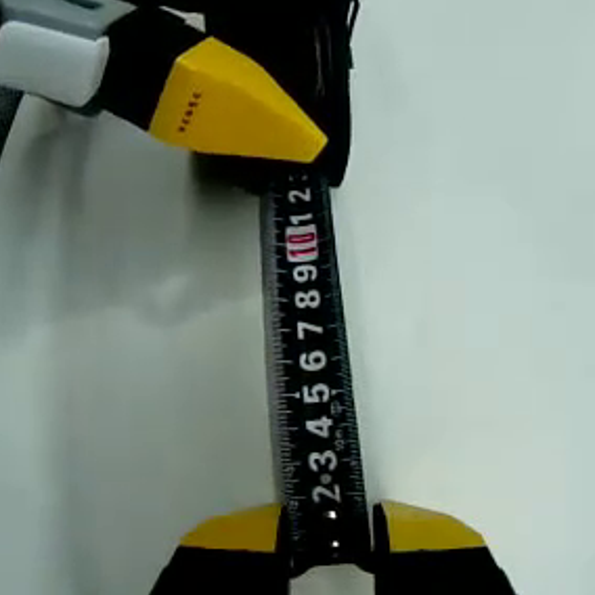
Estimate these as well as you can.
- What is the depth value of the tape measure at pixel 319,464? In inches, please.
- 4.5 in
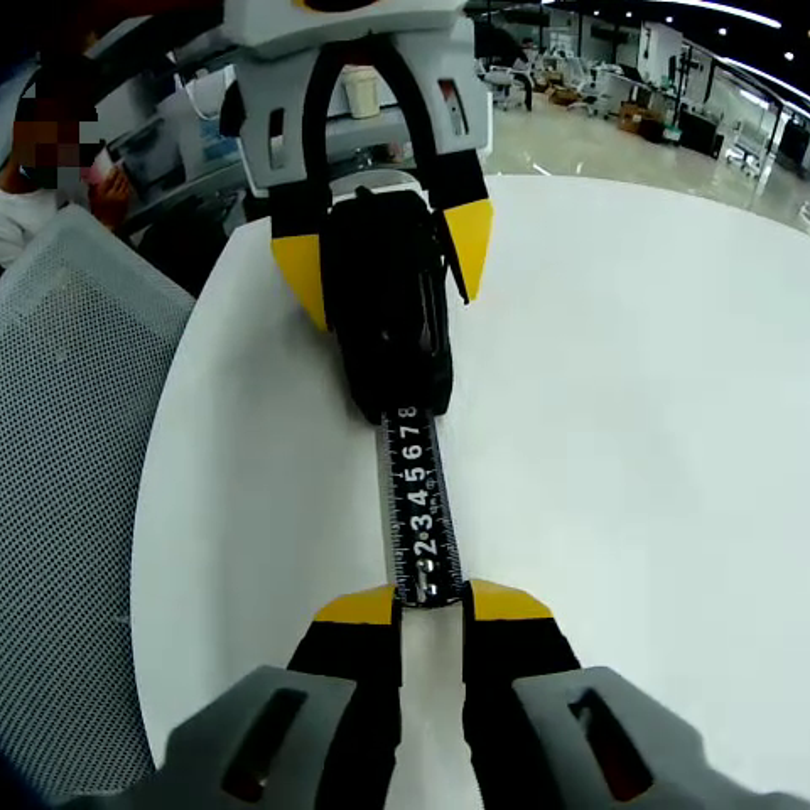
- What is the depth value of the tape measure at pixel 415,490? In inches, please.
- 5.4 in
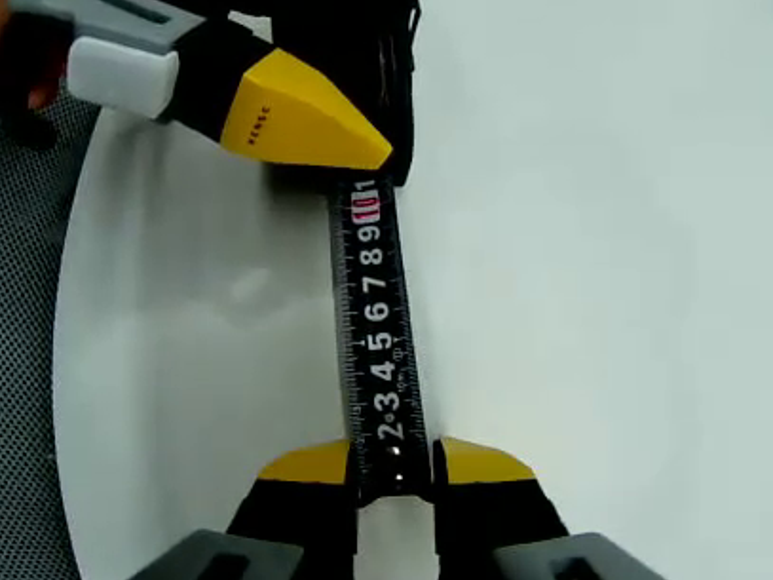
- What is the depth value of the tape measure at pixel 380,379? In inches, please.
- 4.6 in
